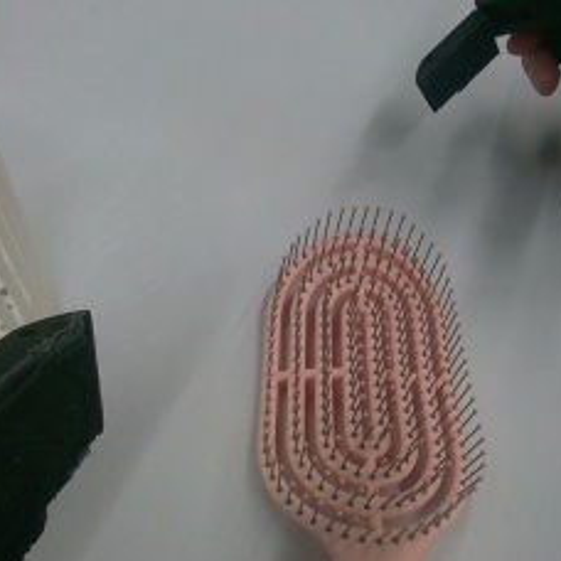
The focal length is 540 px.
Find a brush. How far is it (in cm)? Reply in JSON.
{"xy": [367, 397], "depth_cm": 18.7}
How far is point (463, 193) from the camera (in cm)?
27.1
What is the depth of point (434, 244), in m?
0.249
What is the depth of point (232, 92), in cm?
30.6
